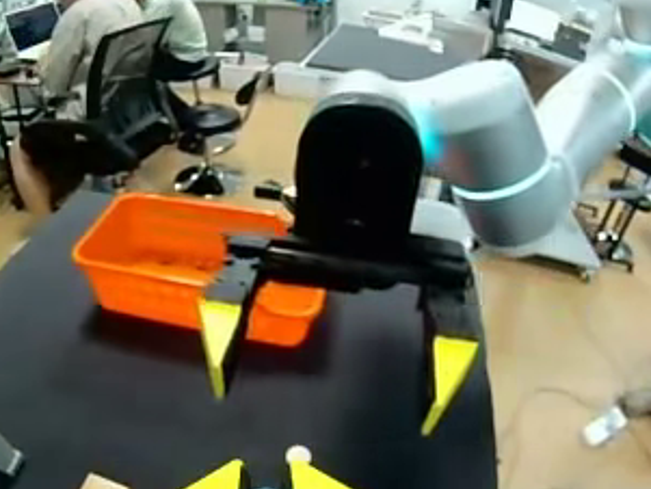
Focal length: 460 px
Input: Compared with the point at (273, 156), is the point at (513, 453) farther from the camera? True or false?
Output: false
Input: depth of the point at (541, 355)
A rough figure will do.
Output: ~1.6 metres
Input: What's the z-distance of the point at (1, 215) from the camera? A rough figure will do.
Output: ~1.9 metres
